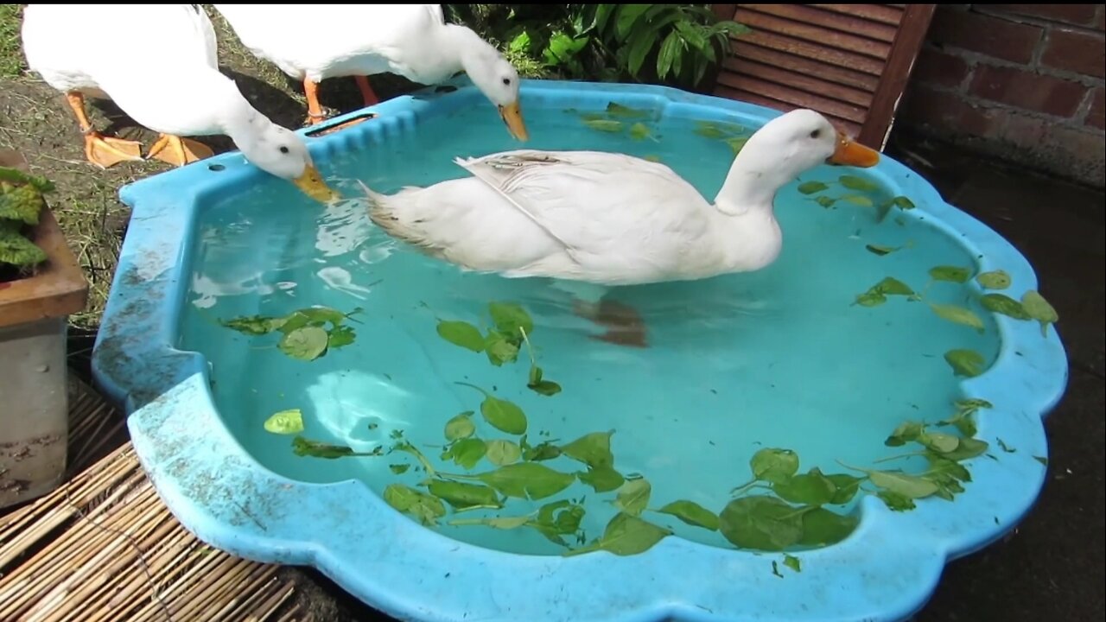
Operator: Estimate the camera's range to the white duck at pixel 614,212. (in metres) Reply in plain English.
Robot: 1.12 m or so.
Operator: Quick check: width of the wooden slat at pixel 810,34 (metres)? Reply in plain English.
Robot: 0.03 m wide.
